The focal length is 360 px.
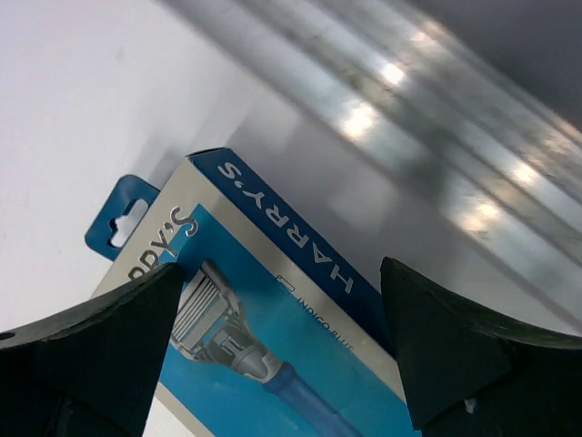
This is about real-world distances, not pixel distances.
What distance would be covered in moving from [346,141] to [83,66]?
0.14m

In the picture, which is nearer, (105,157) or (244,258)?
(244,258)

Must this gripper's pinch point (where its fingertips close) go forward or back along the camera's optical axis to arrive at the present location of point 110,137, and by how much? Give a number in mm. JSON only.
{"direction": "forward", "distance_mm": 36}

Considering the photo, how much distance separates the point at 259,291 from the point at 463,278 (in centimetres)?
8.6

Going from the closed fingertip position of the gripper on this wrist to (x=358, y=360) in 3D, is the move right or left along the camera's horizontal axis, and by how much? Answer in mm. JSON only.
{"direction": "right", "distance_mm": 30}

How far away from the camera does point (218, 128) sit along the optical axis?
0.17 meters

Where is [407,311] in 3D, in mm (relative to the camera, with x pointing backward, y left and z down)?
(-114, -36, 29)

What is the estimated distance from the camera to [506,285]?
5.78 inches

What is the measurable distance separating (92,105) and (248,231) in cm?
11.9

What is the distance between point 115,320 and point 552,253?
0.504ft

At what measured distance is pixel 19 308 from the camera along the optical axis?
0.843 ft

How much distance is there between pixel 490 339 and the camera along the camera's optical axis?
0.07m

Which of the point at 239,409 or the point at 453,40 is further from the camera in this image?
the point at 239,409

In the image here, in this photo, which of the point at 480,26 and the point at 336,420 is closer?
the point at 480,26

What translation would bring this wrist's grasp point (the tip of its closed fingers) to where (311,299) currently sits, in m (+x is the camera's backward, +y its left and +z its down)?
(0.016, -0.012, 0.010)

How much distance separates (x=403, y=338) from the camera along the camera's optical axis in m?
0.12

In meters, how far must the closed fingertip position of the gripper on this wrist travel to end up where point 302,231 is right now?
0.02

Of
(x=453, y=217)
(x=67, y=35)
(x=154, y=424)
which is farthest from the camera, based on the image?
(x=154, y=424)

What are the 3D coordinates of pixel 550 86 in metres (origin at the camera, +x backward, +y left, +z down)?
(-0.122, -0.088, -0.046)

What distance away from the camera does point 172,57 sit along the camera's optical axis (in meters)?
0.16

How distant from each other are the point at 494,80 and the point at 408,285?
7.9 cm

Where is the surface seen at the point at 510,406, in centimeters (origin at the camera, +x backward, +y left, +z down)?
(-6.2, -3.8, 3.2)

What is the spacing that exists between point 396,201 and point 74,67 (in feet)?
0.56

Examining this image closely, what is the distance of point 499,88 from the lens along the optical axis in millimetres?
126

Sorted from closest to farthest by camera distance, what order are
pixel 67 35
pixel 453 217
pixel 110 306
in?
pixel 110 306
pixel 453 217
pixel 67 35

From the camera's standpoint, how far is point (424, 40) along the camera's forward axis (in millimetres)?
129

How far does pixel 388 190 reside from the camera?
0.15m
